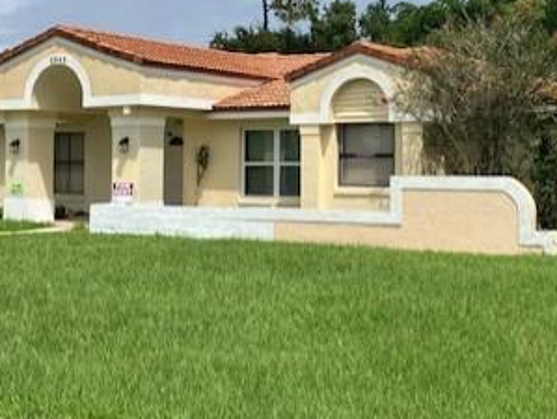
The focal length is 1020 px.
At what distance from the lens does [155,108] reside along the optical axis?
2357 cm

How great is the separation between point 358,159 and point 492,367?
12.8 m

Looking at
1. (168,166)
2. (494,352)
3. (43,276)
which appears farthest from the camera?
(168,166)

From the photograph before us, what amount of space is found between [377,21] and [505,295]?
128ft

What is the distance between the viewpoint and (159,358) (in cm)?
917

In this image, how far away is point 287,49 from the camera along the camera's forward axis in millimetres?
51178

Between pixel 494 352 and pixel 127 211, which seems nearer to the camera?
pixel 494 352

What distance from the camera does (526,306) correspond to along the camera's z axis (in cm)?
1171

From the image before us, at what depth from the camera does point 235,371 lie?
8.68m

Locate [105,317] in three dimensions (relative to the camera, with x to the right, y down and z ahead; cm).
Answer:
(-179, 112, 1102)

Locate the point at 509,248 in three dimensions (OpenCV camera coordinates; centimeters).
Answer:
(383, 66, 1666)

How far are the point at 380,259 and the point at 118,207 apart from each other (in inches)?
311

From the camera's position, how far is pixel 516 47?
18.4m

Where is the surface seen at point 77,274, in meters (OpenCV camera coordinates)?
(-2.67, 0.86, 14.09)

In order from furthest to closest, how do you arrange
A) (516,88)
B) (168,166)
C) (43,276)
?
(168,166) > (516,88) > (43,276)

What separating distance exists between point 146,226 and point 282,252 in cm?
537

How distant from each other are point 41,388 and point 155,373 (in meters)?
0.97

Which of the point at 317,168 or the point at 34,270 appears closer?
the point at 34,270

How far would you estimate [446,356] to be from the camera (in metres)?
9.27

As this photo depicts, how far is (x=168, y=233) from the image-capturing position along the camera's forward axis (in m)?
20.8

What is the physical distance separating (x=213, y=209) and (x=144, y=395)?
12609 millimetres

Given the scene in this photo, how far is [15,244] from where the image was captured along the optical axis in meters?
18.4

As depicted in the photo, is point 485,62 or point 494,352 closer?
point 494,352
